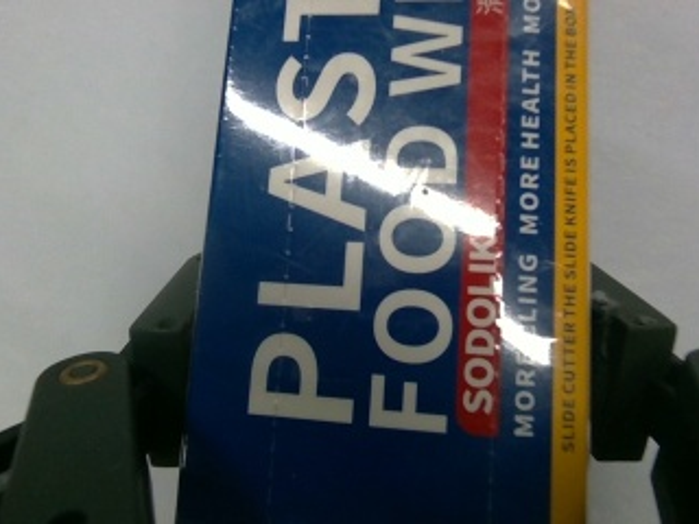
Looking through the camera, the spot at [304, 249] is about 5.7 cm away.
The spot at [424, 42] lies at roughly 6.0 cm from the camera.
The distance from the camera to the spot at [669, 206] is 11.2 cm.
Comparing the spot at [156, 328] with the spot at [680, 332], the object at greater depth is the spot at [680, 332].
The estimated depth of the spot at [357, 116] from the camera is 5.9 cm.
